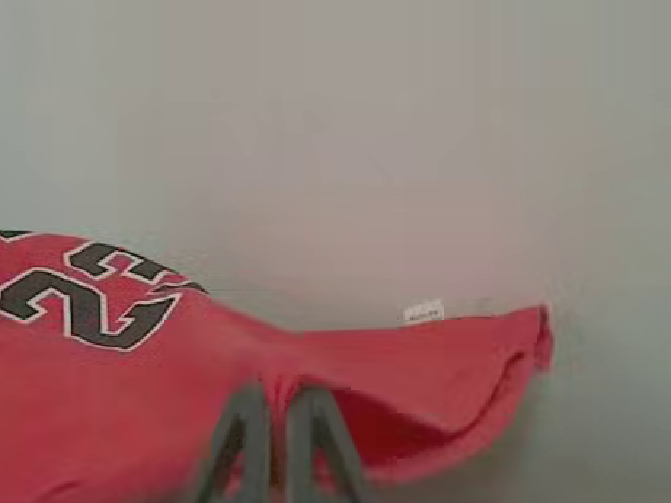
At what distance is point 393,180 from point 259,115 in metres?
0.070

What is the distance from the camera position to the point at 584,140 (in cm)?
29.6

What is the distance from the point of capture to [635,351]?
32.2 centimetres

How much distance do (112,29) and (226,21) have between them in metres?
0.063

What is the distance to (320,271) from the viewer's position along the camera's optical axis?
0.364 metres

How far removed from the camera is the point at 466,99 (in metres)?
0.306

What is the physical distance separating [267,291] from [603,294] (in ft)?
0.547

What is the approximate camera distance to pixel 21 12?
0.367 meters

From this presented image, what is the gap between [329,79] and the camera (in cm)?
32.3

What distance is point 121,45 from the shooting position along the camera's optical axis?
355mm

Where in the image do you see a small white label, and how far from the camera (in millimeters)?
(424, 311), 352 millimeters

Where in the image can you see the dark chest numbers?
(85, 303)

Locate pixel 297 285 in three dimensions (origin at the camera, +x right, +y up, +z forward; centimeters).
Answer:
(-2.0, -1.8, 37.3)

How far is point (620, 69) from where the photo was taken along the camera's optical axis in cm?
28.2

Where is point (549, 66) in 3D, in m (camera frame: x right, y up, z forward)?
(0.083, 0.072, 0.290)
